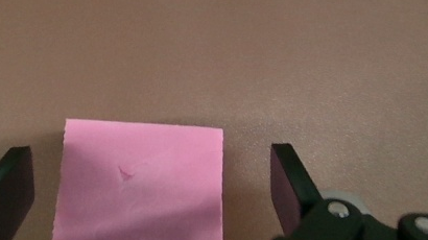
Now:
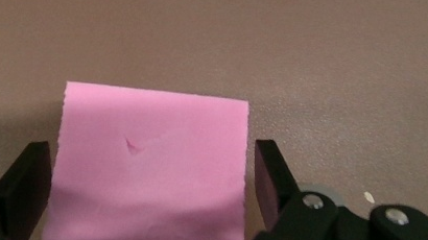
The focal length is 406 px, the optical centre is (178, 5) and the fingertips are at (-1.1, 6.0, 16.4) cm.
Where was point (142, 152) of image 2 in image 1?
[133, 177]
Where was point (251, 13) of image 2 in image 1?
[232, 42]
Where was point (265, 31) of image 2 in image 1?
[246, 59]
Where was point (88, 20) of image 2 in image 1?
[84, 56]
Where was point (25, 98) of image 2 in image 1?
[30, 130]
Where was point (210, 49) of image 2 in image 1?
[196, 78]
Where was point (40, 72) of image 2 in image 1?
[43, 106]
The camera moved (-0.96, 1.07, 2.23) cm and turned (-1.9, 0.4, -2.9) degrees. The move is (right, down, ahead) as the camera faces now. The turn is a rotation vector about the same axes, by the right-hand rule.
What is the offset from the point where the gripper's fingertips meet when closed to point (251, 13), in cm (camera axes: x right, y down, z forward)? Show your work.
In image 1: (232, 42)
Lens distortion: small
Corrected for the turn = (232, 42) rotated by (1.9, -0.4, 2.9) degrees = (227, 31)
Shift in x = 227 - 251 = -24 px
Pixels from centre = 227 - 178 = 49 px
Depth = (focal length * move right - pixels from centre * move ahead) / shift = (406 * (-0.96) - 49 * 2.23) / (-24) = (-389.76 - 109.27) / (-24) = -499.03 / (-24) = 20.8 cm
Right of the camera = (x - centre x) * depth / focal length = (251 - 178) * 20.8 / 406 = 3.7 cm
Down from the camera = (y - centre y) * depth / focal length = (13 - 5) * 20.8 / 406 = 0.4 cm
Offset = (right, down, depth) - fingertips = (3.7, 0.4, 20.8) - (-1.1, 6.0, 16.4) = (4.8, -5.6, 4.4) cm
Between the fingers? no
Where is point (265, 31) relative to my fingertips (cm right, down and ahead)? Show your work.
In image 1: (246, 59)
Lens distortion: small
Corrected for the turn = (246, 59) rotated by (1.9, -0.4, 2.9) degrees = (240, 49)
Shift in x = 240 - 265 = -25 px
Pixels from centre = 240 - 178 = 62 px
Depth = (focal length * move right - pixels from centre * move ahead) / shift = (406 * (-0.96) - 62 * 2.23) / (-25) = (-389.76 - 138.26) / (-25) = -528.02 / (-25) = 21.1 cm
Right of the camera = (x - centre x) * depth / focal length = (265 - 178) * 21.1 / 406 = 4.5 cm
Down from the camera = (y - centre y) * depth / focal length = (31 - 5) * 21.1 / 406 = 1.4 cm
Offset = (right, down, depth) - fingertips = (4.5, 1.4, 21.1) - (-1.1, 6.0, 16.4) = (5.6, -4.6, 4.7) cm
Between the fingers? no
